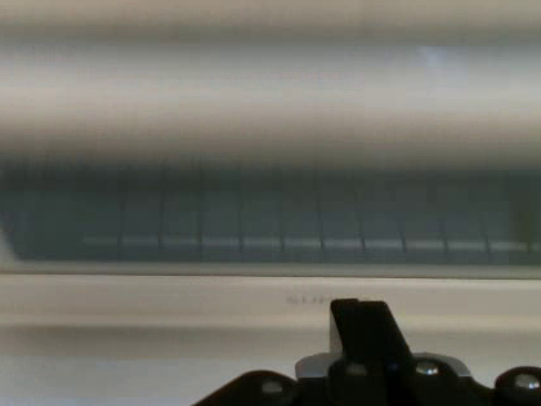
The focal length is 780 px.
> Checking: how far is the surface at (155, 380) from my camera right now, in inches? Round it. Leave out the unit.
18
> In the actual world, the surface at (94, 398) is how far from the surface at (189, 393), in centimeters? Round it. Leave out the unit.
6
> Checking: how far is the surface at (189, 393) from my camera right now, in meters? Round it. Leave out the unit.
0.45
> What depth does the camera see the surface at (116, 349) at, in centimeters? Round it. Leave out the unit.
47
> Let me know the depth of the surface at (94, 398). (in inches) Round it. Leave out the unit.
18
